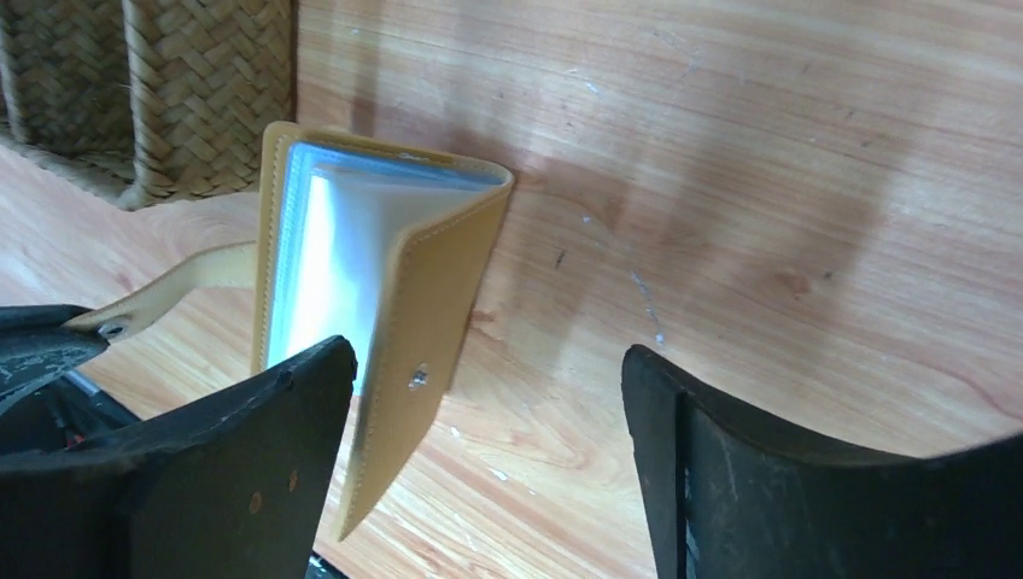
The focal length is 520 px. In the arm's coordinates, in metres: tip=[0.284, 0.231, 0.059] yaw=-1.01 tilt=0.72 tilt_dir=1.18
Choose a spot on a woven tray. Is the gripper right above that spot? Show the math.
Woven tray: at (151, 81)
Going straight down, the gripper lands at: (546, 303)
Error right in the image ≈ -0.110 m
Error up in the image ≈ 0.076 m
Image right, in the arm's axes = (cos(yaw), sin(yaw)) = (cos(-1.01), sin(-1.01)) = (0.532, -0.847)
Image up, in the arm's axes = (-sin(yaw), cos(yaw)) = (0.847, 0.532)
Move = error right × image right + error up × image up = -0.110 × (0.532, -0.847) + 0.076 × (0.847, 0.532) = (0.006, 0.134) m
New position = tip + move = (0.284, 0.231) + (0.006, 0.134) = (0.290, 0.365) m
Distance to move = √(0.006² + 0.134²) = 0.134 m
Lined up (within 0.02 m)? 0.134 ≥ 0.02, so no
